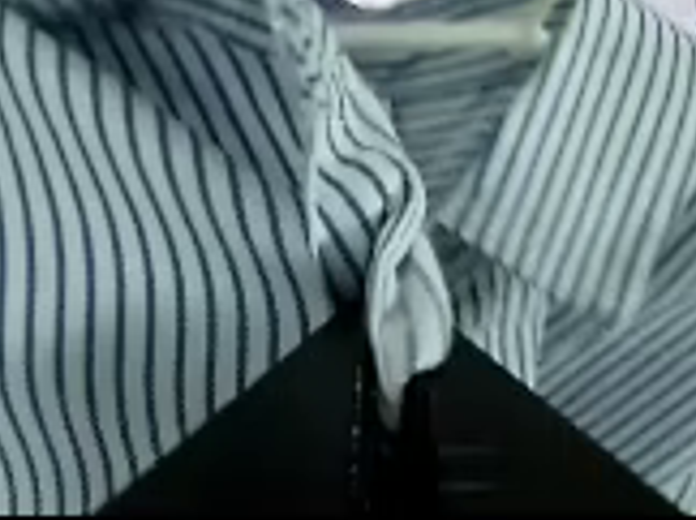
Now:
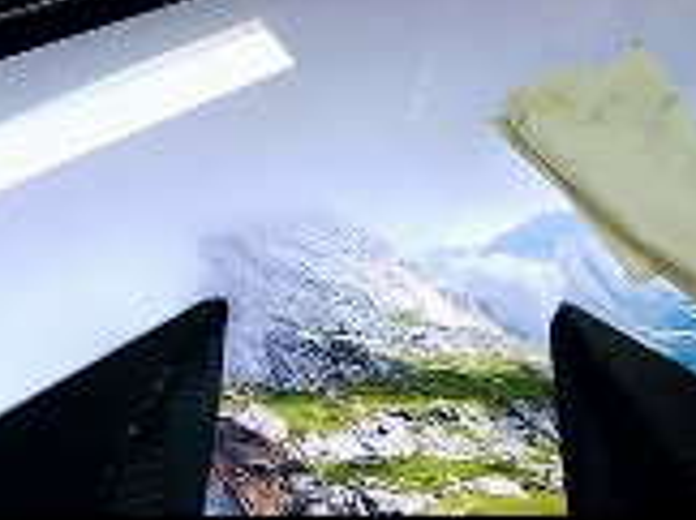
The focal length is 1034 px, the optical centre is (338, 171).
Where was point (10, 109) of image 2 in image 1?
out of view
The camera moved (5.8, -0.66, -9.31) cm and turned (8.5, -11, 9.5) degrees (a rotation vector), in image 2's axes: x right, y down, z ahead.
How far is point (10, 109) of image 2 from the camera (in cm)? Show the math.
Same point in image 1: out of view, so can't triangulate
Depth ≈ 83.5 cm
